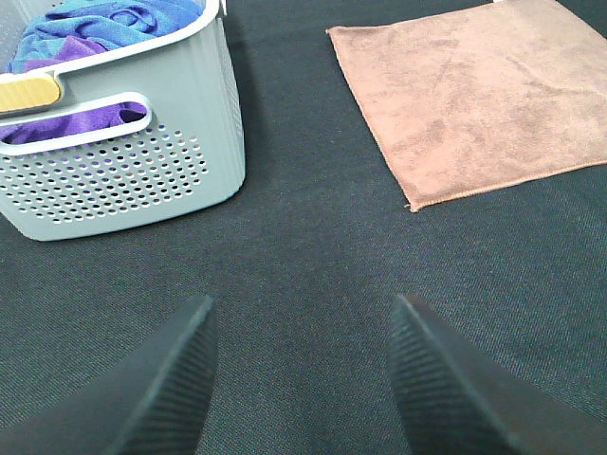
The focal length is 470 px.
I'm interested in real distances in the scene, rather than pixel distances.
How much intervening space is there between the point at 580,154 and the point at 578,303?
178 millimetres

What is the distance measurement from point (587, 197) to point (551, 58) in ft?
0.752

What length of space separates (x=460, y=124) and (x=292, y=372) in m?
0.329

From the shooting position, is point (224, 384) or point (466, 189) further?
point (466, 189)

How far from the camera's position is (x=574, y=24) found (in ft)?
2.071

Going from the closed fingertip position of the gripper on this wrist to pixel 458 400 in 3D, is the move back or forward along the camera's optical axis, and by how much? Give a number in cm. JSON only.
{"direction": "back", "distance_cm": 3.8}

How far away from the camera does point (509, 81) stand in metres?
0.564

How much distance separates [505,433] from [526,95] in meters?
0.559

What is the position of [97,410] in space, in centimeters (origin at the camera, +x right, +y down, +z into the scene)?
(-3.0, 3.0, 6.9)

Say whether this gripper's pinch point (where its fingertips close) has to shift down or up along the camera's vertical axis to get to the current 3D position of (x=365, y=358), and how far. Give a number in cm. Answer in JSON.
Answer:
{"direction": "down", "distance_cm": 8.6}

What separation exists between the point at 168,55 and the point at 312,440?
290mm

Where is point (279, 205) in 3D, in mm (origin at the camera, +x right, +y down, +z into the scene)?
(-23, -2, 471)

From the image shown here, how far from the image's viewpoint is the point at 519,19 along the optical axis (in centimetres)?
65.0

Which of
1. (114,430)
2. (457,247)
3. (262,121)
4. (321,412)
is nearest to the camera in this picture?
(114,430)

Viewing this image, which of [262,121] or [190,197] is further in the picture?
[262,121]

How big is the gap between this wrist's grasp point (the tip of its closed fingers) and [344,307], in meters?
0.280

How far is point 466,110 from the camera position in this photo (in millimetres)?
538

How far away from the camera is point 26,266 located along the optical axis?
44.9 cm

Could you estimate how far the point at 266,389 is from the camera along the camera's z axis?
355mm

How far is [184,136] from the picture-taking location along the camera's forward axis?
1.298 ft

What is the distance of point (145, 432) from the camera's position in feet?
0.250

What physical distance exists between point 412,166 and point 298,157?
0.400 feet

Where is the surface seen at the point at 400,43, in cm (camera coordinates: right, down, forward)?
(13.4, -22.2, 63.8)

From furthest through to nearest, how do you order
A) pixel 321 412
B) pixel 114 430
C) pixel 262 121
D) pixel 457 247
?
1. pixel 262 121
2. pixel 457 247
3. pixel 321 412
4. pixel 114 430

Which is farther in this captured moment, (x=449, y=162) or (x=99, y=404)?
(x=449, y=162)

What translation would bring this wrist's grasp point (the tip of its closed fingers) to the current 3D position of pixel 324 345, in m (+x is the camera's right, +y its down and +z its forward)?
(0.018, 0.079, 0.253)

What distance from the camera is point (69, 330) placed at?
0.402 m
